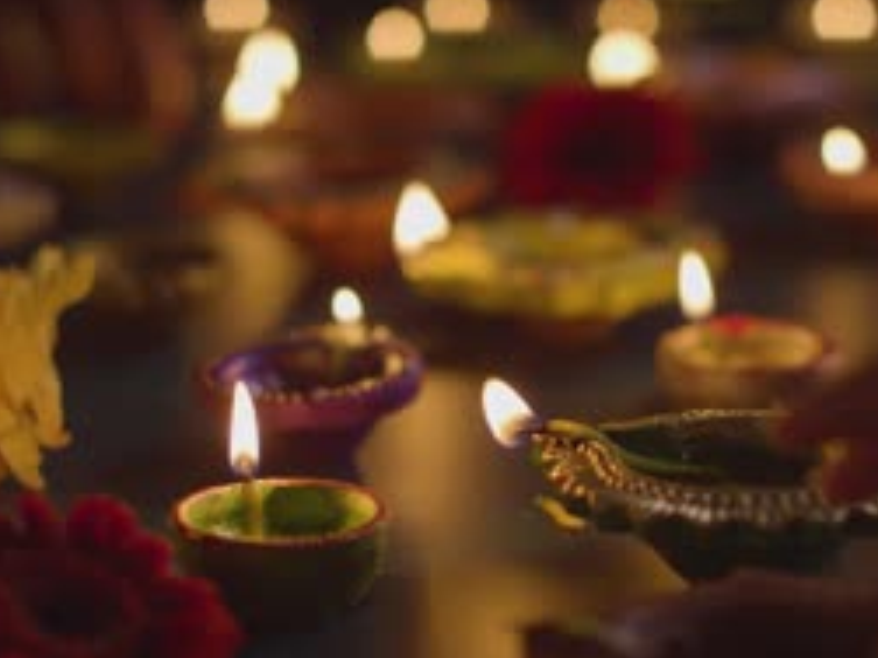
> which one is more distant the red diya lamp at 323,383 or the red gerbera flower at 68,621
The red diya lamp
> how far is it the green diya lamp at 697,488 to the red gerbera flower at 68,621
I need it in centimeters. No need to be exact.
14 cm
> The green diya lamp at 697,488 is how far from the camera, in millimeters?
615 mm
